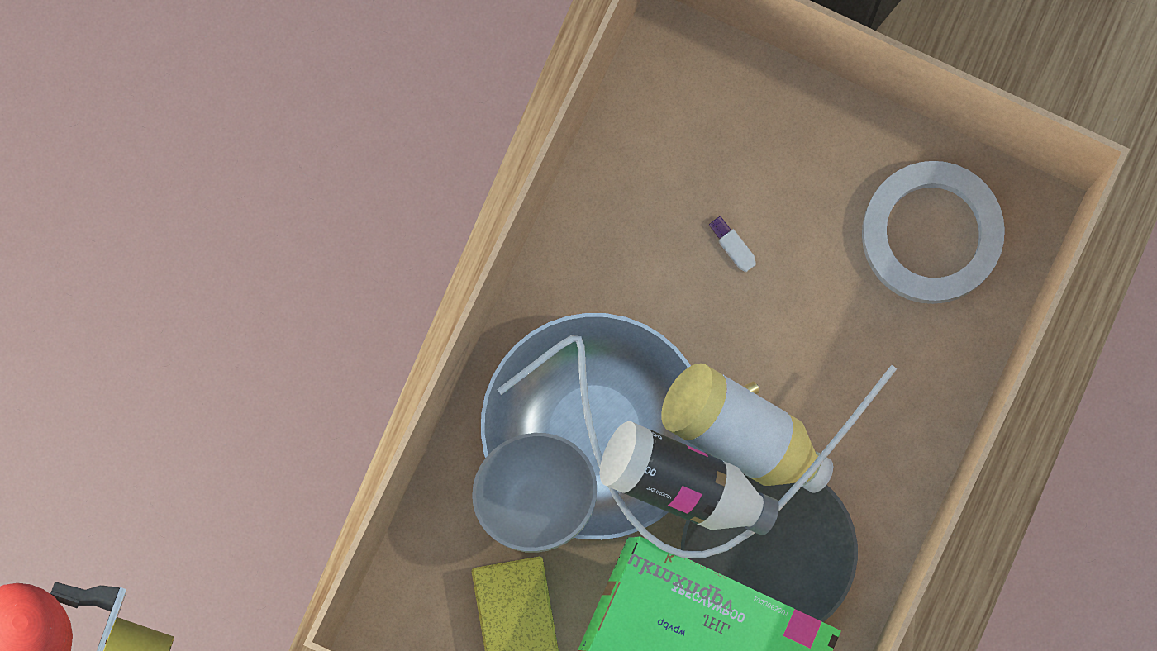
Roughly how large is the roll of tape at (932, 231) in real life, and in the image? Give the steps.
Real size ≈ 11.4 cm
Opposite edges: (882, 282), (983, 182)
Size in the image = sqrt((983 - 882)^2 + (282 - 182)^2) = 142 px
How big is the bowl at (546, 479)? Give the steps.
Real size ≈ 9.7 cm
Opposite edges: (491, 536), (578, 448)
Size in the image = sqrt((578 - 491)^2 + (536 - 448)^2) = 124 px
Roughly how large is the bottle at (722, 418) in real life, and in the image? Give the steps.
Real size ≈ 12.4 cm
Opposite edges: (670, 387), (807, 468)
Size in the image = sqrt((807 - 670)^2 + (468 - 387)^2) = 159 px
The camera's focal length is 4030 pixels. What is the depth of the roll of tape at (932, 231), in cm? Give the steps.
Depth = focal length * real size / size in the image = 4030 * 11.4 / 142 = 323.5 cm
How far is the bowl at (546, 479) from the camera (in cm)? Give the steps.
Depth = focal length * real size / size in the image = 4030 * 9.7 / 124 = 315.2 cm
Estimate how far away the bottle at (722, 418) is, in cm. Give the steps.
Depth = focal length * real size / size in the image = 4030 * 12.4 / 159 = 314.3 cm
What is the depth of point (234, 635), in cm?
403.4
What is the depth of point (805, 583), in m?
3.21
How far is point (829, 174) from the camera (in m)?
3.25
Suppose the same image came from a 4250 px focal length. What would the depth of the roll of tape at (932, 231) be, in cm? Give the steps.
Depth = focal length * real size / size in the image = 4250 * 11.4 / 142 = 341.2 cm
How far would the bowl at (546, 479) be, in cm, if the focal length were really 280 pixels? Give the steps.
Depth = focal length * real size / size in the image = 280 * 9.7 / 124 = 21.9 cm
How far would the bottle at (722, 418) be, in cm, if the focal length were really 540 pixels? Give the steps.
Depth = focal length * real size / size in the image = 540 * 12.4 / 159 = 42.1 cm
